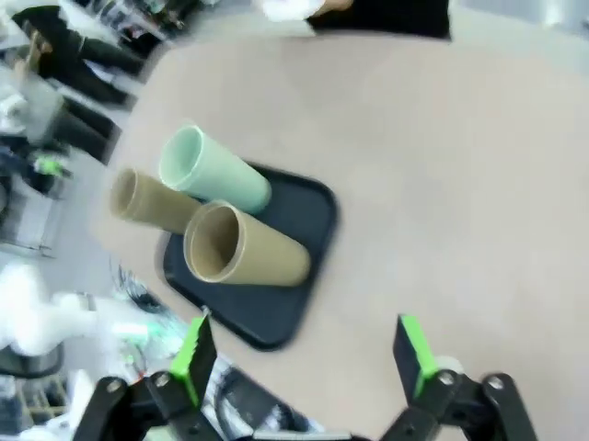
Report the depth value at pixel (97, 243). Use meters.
approx. 2.54 meters
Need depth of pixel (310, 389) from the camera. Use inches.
approx. 17 inches
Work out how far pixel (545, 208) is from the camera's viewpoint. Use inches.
approx. 13 inches
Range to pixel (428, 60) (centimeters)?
approx. 44 centimeters
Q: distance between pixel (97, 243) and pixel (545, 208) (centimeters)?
approx. 300 centimeters
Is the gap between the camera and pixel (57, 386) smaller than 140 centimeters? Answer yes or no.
no
